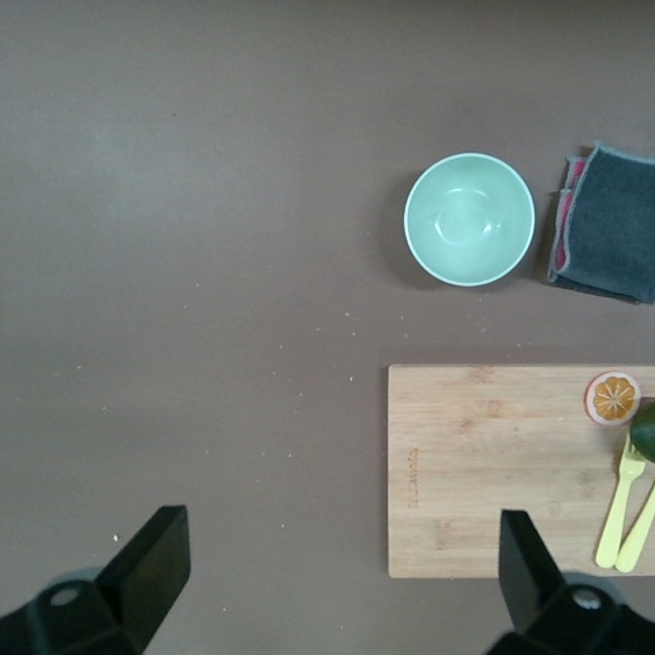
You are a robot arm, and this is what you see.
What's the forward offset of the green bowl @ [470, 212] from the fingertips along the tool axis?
37.5cm
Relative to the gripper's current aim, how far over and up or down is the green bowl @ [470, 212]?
right 9.9cm; up 13.3cm
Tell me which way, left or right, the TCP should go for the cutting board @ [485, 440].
right
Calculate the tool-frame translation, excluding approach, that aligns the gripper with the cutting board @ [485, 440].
right 12.1cm; down 10.2cm
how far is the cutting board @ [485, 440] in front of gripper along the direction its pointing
38.4cm
